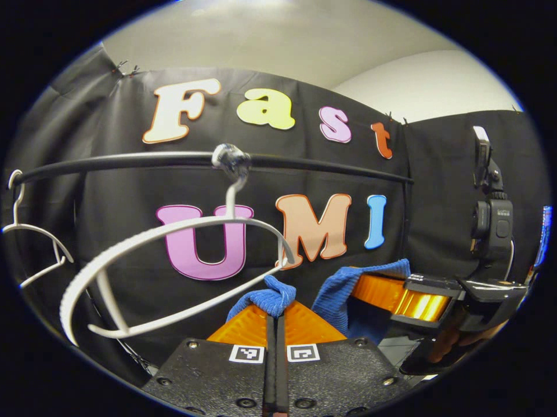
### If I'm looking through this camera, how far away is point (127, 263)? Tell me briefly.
Measured from the camera, point (127, 263) is 428mm away.

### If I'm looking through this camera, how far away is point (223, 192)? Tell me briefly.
Measured from the camera, point (223, 192) is 562mm away.

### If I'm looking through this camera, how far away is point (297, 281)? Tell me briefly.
Measured from the camera, point (297, 281) is 621mm away.

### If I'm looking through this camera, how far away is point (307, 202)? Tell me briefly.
Measured from the camera, point (307, 202) is 640mm away.

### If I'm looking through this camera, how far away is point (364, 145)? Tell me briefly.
Measured from the camera, point (364, 145) is 790mm away.

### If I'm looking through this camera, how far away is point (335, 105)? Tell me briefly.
Measured from the camera, point (335, 105) is 763mm away.

